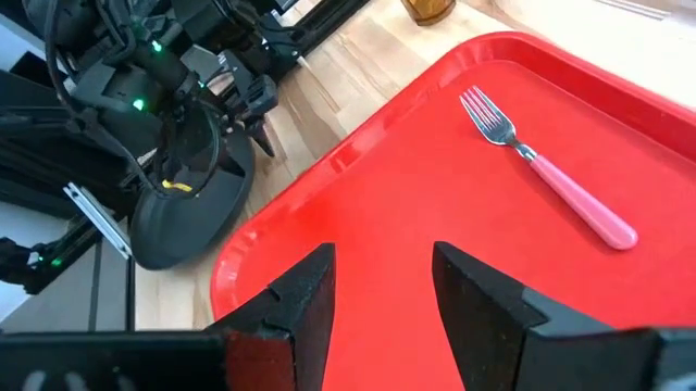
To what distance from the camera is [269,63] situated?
585 mm

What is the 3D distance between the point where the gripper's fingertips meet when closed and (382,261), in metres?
0.242

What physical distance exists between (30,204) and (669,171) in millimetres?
3277

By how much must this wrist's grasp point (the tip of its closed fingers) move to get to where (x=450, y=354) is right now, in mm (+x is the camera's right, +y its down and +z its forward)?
(66, 107, 169)

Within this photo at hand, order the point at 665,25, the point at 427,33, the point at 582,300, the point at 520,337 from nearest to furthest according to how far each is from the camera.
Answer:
the point at 520,337 < the point at 582,300 < the point at 665,25 < the point at 427,33

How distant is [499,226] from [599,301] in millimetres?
89

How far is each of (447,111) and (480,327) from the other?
34.8cm

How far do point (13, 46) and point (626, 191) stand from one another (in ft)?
12.421

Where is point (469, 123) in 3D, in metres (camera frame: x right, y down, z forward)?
(0.121, -0.077, 0.369)

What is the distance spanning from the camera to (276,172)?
49.6cm

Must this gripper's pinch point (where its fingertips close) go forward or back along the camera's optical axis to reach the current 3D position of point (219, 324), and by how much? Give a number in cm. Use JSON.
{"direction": "back", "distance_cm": 4.9}

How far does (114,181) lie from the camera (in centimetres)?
63.5

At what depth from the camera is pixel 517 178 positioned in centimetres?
31.7

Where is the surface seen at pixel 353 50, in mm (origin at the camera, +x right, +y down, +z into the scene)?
(0, -224, 537)

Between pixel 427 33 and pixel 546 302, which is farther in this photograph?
pixel 427 33

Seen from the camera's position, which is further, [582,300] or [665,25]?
[665,25]

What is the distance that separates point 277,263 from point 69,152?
43.9 cm

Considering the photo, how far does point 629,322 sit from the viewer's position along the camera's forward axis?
234 millimetres

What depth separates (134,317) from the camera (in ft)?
1.649

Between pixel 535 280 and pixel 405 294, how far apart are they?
0.355ft

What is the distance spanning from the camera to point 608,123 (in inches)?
11.76

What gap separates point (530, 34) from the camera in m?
0.358

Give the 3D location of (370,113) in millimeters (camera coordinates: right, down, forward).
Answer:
(21, -108, 455)

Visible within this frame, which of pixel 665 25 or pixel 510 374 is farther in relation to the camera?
pixel 665 25

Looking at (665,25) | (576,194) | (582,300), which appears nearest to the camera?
(582,300)

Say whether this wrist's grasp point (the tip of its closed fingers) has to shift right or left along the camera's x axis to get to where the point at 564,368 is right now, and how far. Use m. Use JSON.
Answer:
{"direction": "right", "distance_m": 0.020}

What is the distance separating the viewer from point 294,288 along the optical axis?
2.89 inches
